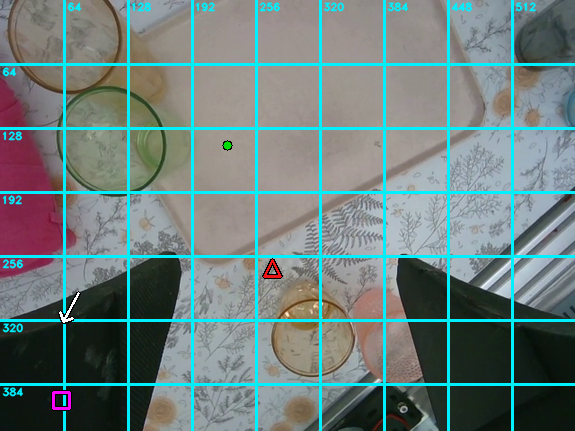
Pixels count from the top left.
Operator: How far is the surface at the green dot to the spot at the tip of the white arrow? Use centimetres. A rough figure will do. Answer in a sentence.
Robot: From the surface at the green dot to the spot at the tip of the white arrow it is 35 centimetres.
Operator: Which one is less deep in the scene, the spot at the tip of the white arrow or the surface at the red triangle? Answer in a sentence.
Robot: In the depth comparison of the spot at the tip of the white arrow and the surface at the red triangle, the closer one is the spot at the tip of the white arrow.
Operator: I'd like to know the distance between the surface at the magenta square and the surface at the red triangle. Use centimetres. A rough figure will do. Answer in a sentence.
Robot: The actual distance between the surface at the magenta square and the surface at the red triangle is close to 36 centimetres.
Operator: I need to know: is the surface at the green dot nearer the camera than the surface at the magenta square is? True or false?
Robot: False.
